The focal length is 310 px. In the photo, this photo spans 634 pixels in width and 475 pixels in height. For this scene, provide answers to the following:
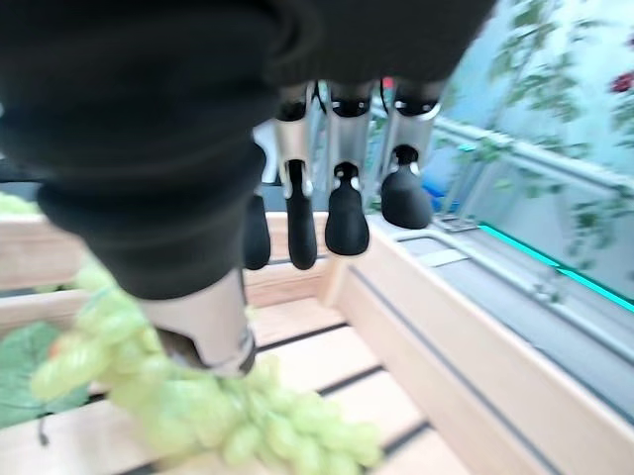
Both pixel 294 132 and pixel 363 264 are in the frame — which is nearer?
pixel 294 132

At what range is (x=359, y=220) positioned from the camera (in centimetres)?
13.0

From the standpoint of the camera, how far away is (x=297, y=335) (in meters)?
0.378

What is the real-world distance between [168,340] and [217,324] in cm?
1.4

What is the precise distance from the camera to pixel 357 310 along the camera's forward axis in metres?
0.403

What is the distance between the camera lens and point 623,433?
0.209 m

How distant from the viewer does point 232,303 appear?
0.281ft

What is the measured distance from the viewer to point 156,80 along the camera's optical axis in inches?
1.73

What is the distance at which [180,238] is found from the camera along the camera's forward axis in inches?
2.38

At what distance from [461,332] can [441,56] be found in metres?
0.291

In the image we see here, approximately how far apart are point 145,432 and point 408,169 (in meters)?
0.221

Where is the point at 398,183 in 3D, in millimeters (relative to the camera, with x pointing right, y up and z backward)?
(40, 28, -129)

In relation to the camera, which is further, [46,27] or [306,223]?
[306,223]

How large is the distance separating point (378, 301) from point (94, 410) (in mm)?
294

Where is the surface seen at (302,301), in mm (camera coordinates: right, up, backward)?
(2, -68, -438)

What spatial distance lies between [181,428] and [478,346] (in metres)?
0.257

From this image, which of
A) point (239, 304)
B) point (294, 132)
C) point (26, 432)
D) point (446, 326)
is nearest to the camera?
point (239, 304)

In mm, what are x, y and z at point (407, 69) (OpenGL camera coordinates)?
(23, 40, -68)

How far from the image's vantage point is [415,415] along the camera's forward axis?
1.047 feet

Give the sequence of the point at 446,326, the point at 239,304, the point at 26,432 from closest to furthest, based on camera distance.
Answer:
the point at 239,304, the point at 26,432, the point at 446,326

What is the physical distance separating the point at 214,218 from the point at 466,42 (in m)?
0.063

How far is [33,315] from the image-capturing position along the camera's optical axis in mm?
250

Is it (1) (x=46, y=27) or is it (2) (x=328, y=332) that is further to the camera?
(2) (x=328, y=332)
